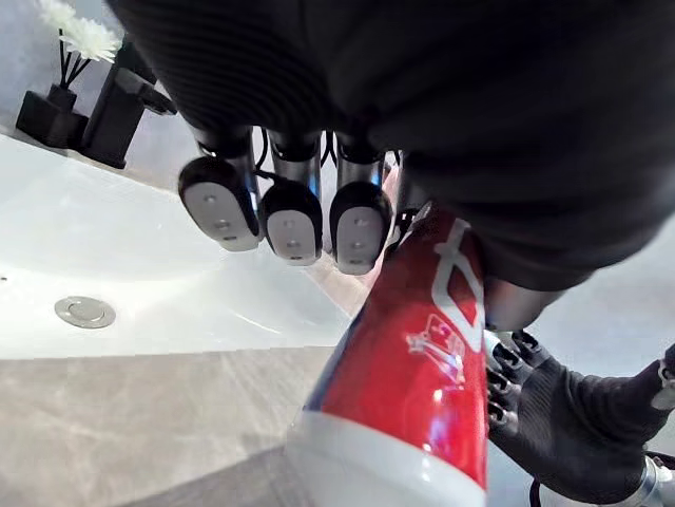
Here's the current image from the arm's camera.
<question>What distance separates the spot at (128, 450) from the camera?</question>
<answer>12.0 cm.</answer>
<question>Depth of the spot at (324, 129) from the viewer?</question>
<answer>7.5 cm.</answer>
<question>Ranking the spot at (321, 108) and the spot at (209, 226) by distance from the camera, which comes out farther?</question>
<answer>The spot at (209, 226).</answer>
